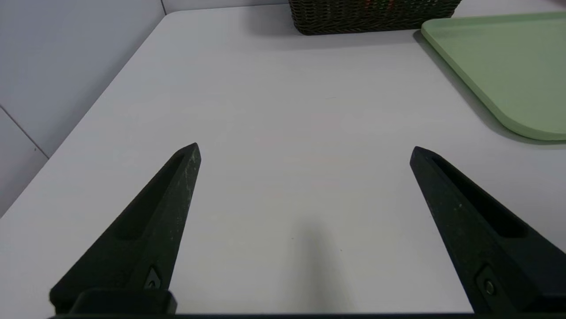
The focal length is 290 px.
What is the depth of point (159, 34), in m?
0.473
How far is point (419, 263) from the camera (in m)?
0.175
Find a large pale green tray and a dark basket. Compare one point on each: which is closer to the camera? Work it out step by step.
Large pale green tray: at (502, 50), depth ≈ 35.5 cm
Dark basket: at (323, 17), depth ≈ 40.8 cm
Comparison: 35.5 < 40.8
Closer: large pale green tray
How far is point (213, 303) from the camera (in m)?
0.166
